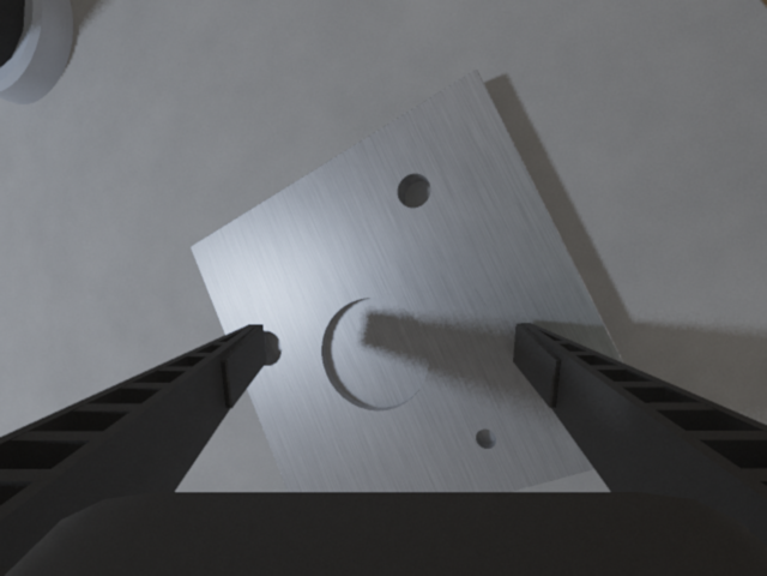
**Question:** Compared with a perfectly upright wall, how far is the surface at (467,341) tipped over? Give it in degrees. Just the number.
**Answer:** 90

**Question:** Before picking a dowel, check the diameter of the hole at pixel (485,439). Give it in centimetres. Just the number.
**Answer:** 0.8

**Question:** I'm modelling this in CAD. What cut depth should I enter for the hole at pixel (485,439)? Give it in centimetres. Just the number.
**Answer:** 0.6

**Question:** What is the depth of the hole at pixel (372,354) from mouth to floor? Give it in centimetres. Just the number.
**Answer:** 0.5

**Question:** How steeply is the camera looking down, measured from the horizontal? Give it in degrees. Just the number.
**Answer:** 73

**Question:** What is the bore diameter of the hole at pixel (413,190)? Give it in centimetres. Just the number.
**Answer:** 1.5

